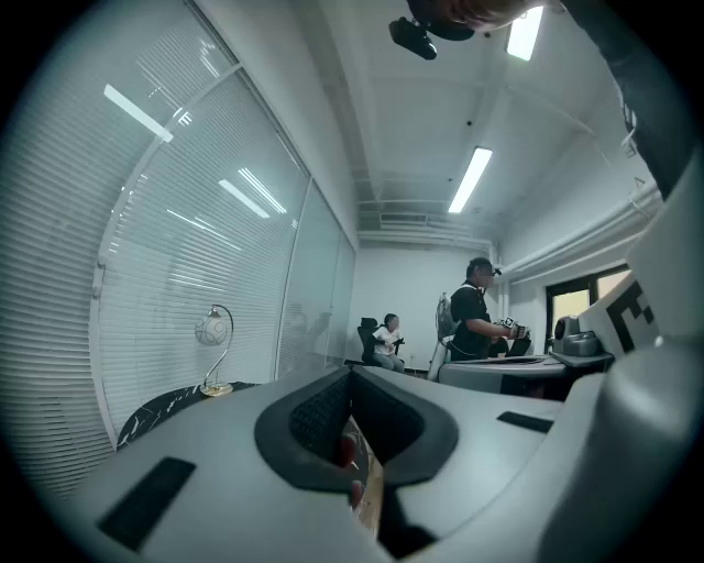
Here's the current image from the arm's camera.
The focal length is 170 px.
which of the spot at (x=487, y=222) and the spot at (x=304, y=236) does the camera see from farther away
spot at (x=487, y=222)
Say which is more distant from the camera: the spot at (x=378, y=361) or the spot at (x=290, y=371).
spot at (x=378, y=361)
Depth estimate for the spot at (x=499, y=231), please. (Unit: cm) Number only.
280
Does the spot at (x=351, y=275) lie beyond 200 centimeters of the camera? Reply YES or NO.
YES
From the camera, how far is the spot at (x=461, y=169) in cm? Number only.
208
